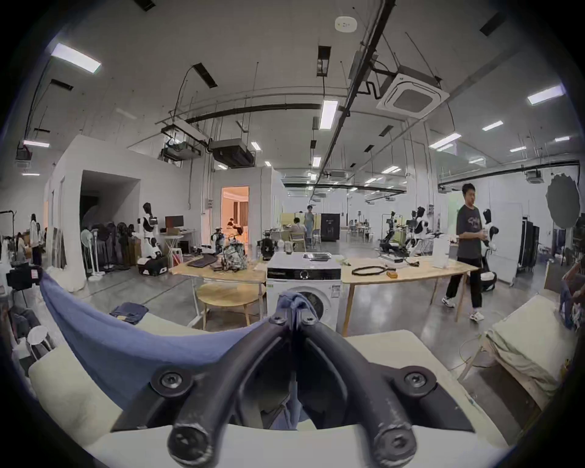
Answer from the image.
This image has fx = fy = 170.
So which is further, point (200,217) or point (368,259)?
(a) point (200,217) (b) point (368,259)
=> (a)
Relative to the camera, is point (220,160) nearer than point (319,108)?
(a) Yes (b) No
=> (b)
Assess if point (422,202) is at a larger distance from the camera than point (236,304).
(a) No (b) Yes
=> (b)
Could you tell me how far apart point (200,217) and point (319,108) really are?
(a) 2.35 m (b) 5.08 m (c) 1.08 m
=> (b)
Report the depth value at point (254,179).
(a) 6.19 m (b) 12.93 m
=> (a)
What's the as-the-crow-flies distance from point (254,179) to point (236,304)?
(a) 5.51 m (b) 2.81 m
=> (a)
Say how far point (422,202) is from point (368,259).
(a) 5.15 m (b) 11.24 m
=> (a)
